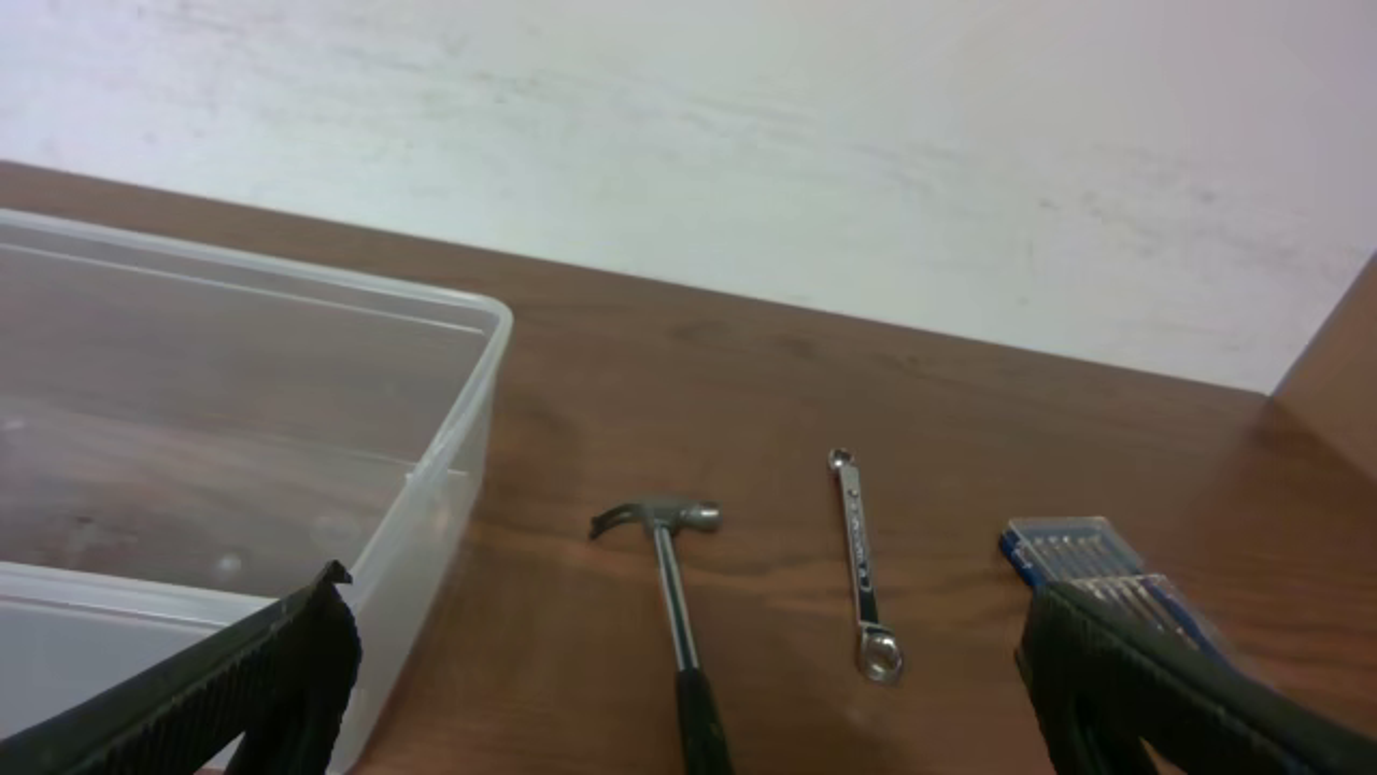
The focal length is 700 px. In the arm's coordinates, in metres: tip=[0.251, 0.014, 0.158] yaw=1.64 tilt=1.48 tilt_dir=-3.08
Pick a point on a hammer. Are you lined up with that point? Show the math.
Hammer: pixel (668, 515)
Spot straight below the gripper: below the picture
Error right in the picture ≈ 0.014 m
Error up in the picture ≈ 0.214 m
Picture right, in the arm's axes = (cos(yaw), sin(yaw)) = (cos(1.64), sin(1.64)) = (-0.069, 0.998)
Picture up, in the arm's axes = (-sin(yaw), cos(yaw)) = (-0.998, -0.069)
Move = error right · picture right + error up · picture up = 0.014 · (-0.069, 0.998) + 0.214 · (-0.998, -0.069) = (-0.215, -0.001) m
Goal = tip + move = (0.251, 0.014) + (-0.215, -0.001) = (0.036, 0.013) m
Distance to move = √((-0.215)² + (-0.001)²) = 0.215 m
Lined up (within 0.02 m)? 0.215 ≥ 0.02, so no
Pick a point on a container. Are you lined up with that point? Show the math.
Container: pixel (246, 395)
Spot straight below the gripper: below the picture
Error right in the picture ≈ -0.204 m
Error up in the picture ≈ 0.231 m
Picture right, in the arm's axes = (cos(yaw), sin(yaw)) = (cos(1.64), sin(1.64)) = (-0.069, 0.998)
Picture up, in the arm's axes = (-sin(yaw), cos(yaw)) = (-0.998, -0.069)
Move = error right · picture right + error up · picture up = -0.204 · (-0.069, 0.998) + 0.231 · (-0.998, -0.069) = (-0.216, -0.220) m
Goal = tip + move = (0.251, 0.014) + (-0.216, -0.220) = (0.035, -0.206) m
Distance to move = √((-0.216)² + (-0.220)²) = 0.308 m
Lined up (within 0.02 m)? 0.308 ≥ 0.02, so no
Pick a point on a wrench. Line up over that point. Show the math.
Wrench: pixel (876, 649)
Spot straight below the gripper: below the picture
Error right in the picture ≈ 0.112 m
Error up in the picture ≈ 0.149 m
Picture right, in the arm's axes = (cos(yaw), sin(yaw)) = (cos(1.64), sin(1.64)) = (-0.069, 0.998)
Picture up, in the arm's axes = (-sin(yaw), cos(yaw)) = (-0.998, -0.069)
Move = error right · picture right + error up · picture up = 0.112 · (-0.069, 0.998) + 0.149 · (-0.998, -0.069) = (-0.156, 0.101) m
Goal = tip + move = (0.251, 0.014) + (-0.156, 0.101) = (0.095, 0.115) m
Distance to move = √((-0.156)² + 0.101²) = 0.186 m
Lined up already (within 0.02 m)? 0.186 ≥ 0.02, so no
